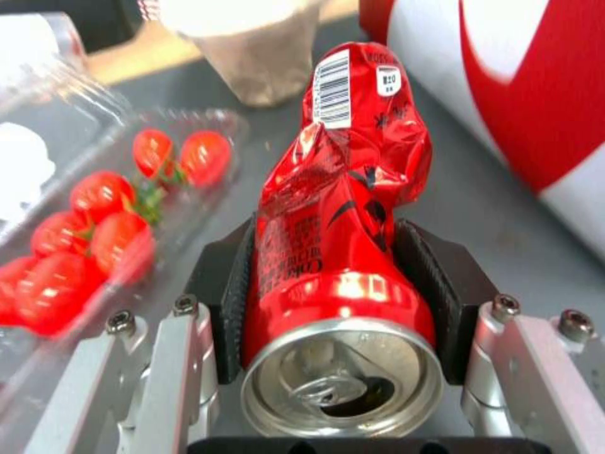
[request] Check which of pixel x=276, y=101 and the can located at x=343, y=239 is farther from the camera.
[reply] pixel x=276, y=101
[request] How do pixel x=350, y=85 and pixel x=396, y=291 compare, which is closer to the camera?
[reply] pixel x=396, y=291
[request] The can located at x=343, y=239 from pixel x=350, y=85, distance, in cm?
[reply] 6.2
